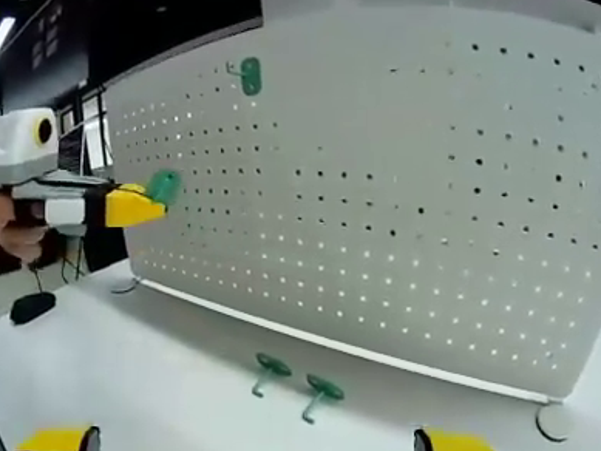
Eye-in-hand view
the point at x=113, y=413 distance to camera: 250mm
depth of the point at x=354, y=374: 330mm
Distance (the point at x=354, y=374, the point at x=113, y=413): 263mm
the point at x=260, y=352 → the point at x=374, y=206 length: 215mm
